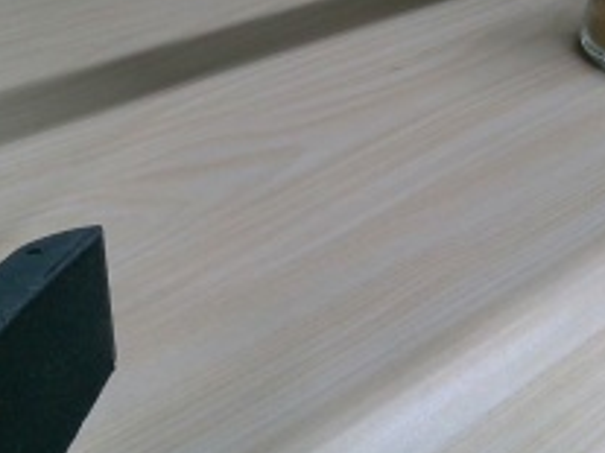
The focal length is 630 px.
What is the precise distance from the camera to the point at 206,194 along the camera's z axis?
221mm

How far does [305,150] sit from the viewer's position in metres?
0.241

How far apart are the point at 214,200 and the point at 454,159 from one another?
0.091m

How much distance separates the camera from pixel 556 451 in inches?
5.98

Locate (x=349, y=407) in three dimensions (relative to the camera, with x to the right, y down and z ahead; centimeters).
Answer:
(1.2, 4.6, 16.1)

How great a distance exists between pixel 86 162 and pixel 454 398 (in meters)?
0.155

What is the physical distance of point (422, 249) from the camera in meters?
0.202

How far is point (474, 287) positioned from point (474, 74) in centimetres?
13.1

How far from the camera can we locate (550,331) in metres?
0.179

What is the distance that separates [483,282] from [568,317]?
26 millimetres

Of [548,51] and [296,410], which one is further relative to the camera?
[548,51]

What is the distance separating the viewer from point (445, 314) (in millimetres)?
184

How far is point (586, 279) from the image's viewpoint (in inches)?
7.62

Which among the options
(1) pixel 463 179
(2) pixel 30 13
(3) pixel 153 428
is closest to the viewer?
(3) pixel 153 428

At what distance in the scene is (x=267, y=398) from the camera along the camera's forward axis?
163 millimetres

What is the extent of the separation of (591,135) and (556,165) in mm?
28

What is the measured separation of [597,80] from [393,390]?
0.193 m

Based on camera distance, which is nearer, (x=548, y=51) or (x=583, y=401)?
(x=583, y=401)

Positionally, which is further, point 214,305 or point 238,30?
point 238,30

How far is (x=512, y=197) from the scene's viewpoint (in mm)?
222

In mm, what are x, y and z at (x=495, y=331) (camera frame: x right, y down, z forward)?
(55, 30, 179)

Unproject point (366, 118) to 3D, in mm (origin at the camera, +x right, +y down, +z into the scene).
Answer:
(26, -44, 257)

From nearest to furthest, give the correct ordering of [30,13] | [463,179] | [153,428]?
1. [153,428]
2. [463,179]
3. [30,13]
